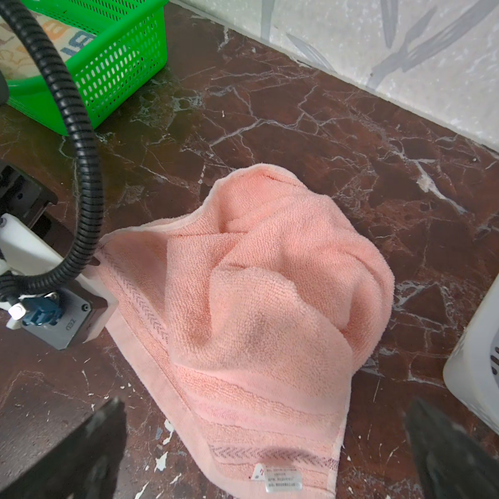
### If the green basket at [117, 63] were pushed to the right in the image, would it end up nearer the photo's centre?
yes

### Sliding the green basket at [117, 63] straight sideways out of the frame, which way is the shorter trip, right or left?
left

